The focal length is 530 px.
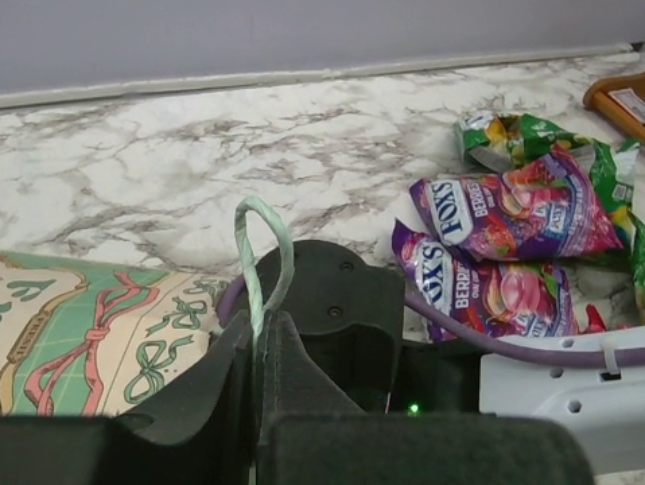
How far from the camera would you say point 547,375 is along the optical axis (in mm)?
243

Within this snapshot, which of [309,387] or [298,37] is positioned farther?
[298,37]

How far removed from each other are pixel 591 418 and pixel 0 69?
2.189 ft

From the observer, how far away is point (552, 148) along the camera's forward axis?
52.7 centimetres

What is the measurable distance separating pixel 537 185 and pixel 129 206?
1.270ft

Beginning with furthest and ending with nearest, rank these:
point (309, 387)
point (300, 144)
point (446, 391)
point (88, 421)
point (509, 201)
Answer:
point (300, 144) > point (509, 201) > point (446, 391) > point (309, 387) > point (88, 421)

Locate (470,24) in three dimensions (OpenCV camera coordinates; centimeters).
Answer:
(20.9, -30.9, 77.1)

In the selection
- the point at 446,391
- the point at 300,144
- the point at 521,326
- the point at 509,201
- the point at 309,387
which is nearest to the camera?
the point at 309,387

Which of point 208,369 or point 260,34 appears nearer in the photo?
point 208,369

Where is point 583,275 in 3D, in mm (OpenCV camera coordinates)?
(245, 31, 510)

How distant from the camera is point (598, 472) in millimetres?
243

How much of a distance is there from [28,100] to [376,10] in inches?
17.70

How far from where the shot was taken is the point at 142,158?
554mm

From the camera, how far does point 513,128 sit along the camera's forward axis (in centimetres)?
55.9

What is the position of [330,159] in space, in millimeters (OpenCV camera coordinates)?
(8, -91, 590)

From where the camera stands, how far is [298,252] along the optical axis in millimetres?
249

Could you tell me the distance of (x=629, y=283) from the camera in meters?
0.51

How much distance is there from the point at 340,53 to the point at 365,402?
1.931ft

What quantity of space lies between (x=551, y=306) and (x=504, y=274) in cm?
4.5

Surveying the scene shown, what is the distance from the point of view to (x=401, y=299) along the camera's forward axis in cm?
23.4

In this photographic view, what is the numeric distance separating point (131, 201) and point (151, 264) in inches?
3.42

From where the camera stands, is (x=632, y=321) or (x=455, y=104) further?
(x=455, y=104)

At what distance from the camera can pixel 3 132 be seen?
0.56 m
